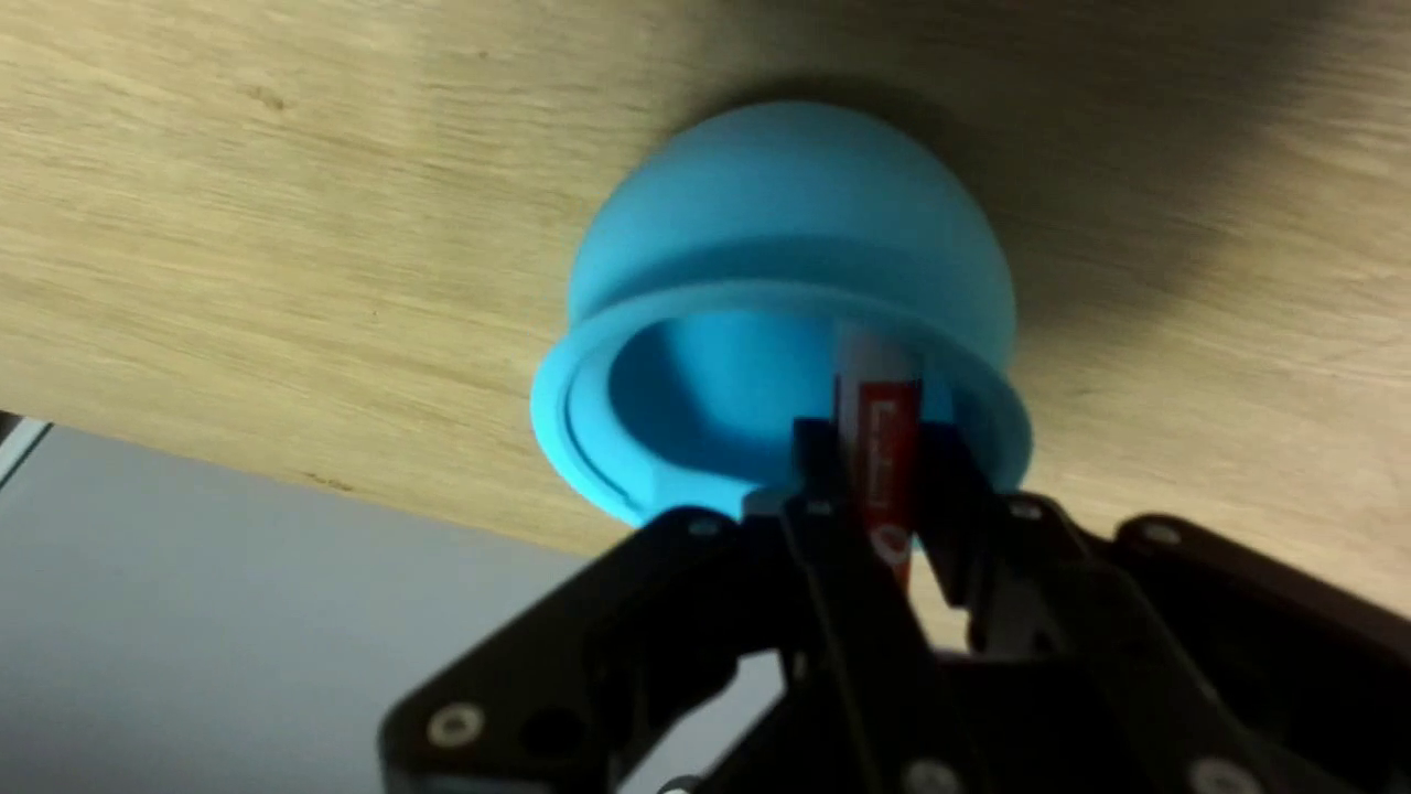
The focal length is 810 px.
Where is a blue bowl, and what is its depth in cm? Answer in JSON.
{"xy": [790, 227], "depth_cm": 13.7}
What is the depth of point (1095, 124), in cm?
17.6
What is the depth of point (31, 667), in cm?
73.2
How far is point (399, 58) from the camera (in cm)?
20.0
